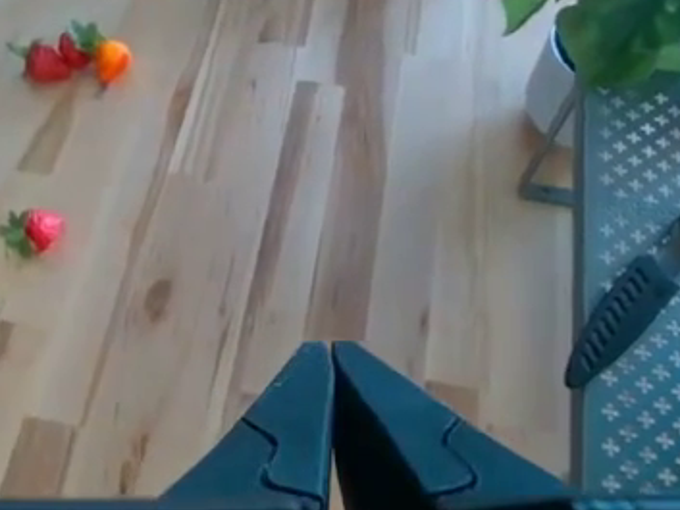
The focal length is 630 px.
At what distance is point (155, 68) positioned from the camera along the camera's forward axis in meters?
0.543

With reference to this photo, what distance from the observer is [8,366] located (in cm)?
41.5

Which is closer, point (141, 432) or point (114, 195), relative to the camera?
point (141, 432)

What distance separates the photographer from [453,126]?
53.5 centimetres

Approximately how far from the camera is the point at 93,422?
403 millimetres

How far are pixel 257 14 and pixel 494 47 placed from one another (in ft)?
0.718

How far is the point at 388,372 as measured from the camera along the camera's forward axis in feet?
0.301

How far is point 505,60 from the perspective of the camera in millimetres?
570

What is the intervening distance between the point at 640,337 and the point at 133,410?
0.305 metres

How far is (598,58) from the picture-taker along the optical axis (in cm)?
36.7

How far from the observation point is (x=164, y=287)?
1.479 feet

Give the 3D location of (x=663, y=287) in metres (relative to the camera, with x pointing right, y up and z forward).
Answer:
(0.156, -0.016, 0.319)

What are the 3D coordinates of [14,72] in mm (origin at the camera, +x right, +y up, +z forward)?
(-292, 164, 530)

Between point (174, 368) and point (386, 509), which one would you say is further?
point (174, 368)

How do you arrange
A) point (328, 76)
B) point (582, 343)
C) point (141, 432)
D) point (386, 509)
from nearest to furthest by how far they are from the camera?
point (386, 509) < point (582, 343) < point (141, 432) < point (328, 76)

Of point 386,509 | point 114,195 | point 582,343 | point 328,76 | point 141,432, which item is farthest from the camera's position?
point 328,76

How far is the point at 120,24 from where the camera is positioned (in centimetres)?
56.4

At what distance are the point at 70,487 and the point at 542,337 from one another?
1.098 feet

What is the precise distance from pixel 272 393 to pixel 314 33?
0.538 metres

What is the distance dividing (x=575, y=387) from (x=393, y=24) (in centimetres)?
40.1

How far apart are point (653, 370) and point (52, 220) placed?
15.53 inches

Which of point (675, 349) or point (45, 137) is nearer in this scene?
point (675, 349)

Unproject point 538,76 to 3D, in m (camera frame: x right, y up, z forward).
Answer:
(0.154, 0.141, 0.507)
